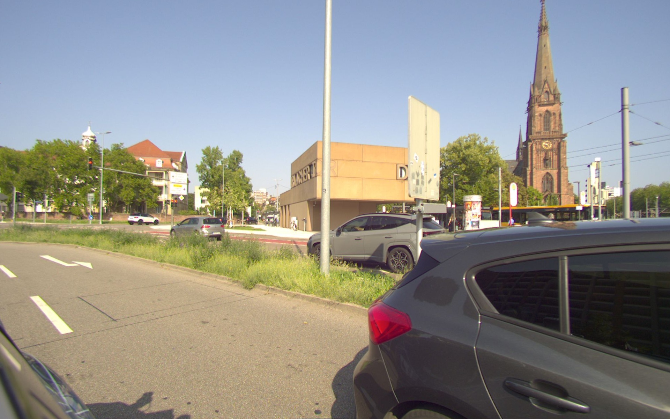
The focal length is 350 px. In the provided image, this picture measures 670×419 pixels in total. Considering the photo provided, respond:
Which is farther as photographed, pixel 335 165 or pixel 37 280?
pixel 335 165

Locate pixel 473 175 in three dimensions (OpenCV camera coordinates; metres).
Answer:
(31.93, -7.16, 77.42)

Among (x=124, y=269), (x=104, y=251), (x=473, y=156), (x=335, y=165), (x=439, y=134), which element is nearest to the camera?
(x=439, y=134)

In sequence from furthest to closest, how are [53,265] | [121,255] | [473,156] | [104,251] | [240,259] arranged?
[473,156], [104,251], [121,255], [53,265], [240,259]

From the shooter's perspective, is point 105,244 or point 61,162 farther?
point 61,162

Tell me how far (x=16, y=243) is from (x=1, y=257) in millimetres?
6173

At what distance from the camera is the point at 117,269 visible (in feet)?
32.1

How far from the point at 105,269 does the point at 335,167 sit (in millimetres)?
21365

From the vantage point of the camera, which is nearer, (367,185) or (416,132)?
(416,132)

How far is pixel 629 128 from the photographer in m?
15.3

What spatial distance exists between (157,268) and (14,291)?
316 centimetres

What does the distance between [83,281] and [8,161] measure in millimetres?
97943

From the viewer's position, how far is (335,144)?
2938cm

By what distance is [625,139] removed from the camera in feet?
50.2

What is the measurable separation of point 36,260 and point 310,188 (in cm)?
2092

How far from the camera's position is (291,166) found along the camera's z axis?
40.3 m

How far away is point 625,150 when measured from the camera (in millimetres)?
15231

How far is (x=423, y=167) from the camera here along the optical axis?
587 cm

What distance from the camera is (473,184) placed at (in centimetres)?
7769

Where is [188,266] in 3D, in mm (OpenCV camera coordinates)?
(-3715, 1472, 9135)

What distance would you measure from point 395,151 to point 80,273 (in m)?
26.0

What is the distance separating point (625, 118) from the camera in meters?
15.3

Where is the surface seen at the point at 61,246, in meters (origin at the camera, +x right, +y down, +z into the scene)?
(-12.45, 1.72, 16.13)
